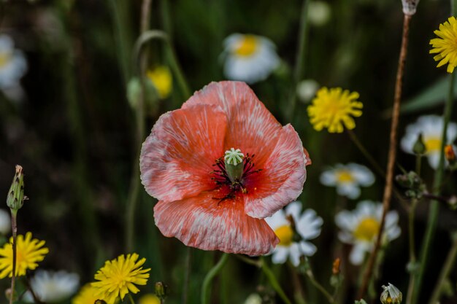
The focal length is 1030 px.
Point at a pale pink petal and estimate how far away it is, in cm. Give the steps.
Position in the image: (214, 224)
Endpoints: (154, 209), (278, 240)
Size in the image = sqrt((278 - 154)**2 + (240 - 209)**2) = 128 px
Actual size ~ 4.5 cm
Distance from the camera = focal length * actual size / size in the image = 1030 * 4.5 / 128 = 36.2 cm
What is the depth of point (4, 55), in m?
0.757
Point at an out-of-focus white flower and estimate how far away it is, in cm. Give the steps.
Position in the image: (366, 228)
Endpoints: (341, 240), (396, 211)
Size in the image = sqrt((396 - 341)**2 + (240 - 211)**2) = 62 px
Actual size ~ 3.3 cm
Distance from the camera = focal length * actual size / size in the image = 1030 * 3.3 / 62 = 54.8 cm
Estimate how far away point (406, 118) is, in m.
0.706
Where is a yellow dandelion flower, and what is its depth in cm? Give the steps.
Position in the image: (334, 109)
Endpoints: (308, 114), (362, 104)
Size in the image = sqrt((362 - 308)**2 + (114 - 104)**2) = 55 px
Actual size ~ 2.3 cm
Distance from the camera = focal length * actual size / size in the image = 1030 * 2.3 / 55 = 43.1 cm
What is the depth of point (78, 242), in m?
0.704
